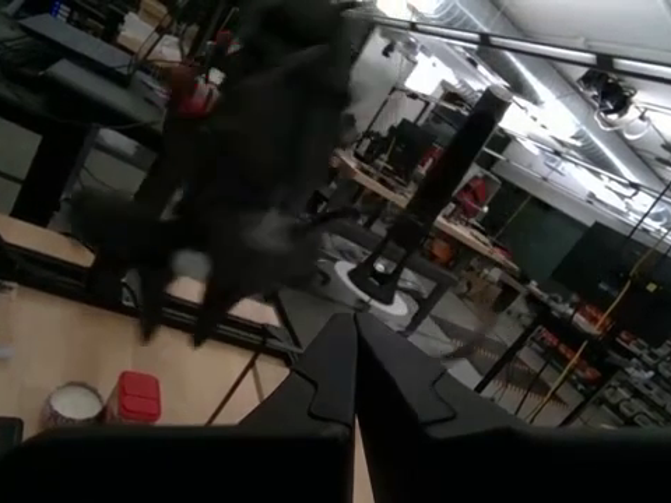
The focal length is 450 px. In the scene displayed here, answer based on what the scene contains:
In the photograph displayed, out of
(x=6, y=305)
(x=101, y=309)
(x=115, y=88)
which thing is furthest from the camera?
(x=115, y=88)

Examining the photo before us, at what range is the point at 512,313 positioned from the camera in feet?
18.654

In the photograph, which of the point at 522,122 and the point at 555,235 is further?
the point at 522,122

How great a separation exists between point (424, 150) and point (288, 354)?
308.5 cm

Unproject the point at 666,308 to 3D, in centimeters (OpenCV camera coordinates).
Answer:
(161.2, 27.7, 228.9)

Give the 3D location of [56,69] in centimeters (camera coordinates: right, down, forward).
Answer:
(-61.7, -40.4, 96.4)

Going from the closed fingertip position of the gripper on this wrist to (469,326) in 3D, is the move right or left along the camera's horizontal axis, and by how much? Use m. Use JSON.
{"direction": "right", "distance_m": 1.370}

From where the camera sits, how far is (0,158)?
2.487 meters

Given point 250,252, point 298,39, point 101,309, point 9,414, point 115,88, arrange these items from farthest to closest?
point 115,88
point 101,309
point 9,414
point 298,39
point 250,252

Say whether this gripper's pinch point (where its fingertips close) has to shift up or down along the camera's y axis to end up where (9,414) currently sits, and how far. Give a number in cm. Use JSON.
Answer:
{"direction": "down", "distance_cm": 16.1}

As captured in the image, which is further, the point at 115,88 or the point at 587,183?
the point at 587,183

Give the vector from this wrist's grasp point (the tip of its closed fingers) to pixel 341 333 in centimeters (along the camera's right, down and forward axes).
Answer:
(-0.3, -0.3, -1.9)

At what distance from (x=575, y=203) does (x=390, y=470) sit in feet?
18.343

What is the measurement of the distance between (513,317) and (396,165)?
3.009 m

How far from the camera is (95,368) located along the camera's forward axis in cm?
60.4

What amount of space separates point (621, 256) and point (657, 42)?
2187 mm

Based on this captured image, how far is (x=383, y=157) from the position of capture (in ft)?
12.407

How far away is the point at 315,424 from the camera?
5.7cm

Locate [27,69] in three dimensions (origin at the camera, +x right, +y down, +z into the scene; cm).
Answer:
(-69.4, -41.1, 97.6)

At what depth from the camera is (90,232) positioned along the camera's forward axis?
0.266 meters

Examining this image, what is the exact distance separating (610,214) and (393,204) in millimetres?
3291

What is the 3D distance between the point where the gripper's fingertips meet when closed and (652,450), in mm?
76

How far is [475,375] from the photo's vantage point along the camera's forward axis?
147.25 inches

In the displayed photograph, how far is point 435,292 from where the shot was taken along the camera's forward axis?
344.7cm

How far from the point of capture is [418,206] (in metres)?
1.993

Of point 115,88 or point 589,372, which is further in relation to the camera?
point 589,372

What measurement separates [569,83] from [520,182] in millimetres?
1124
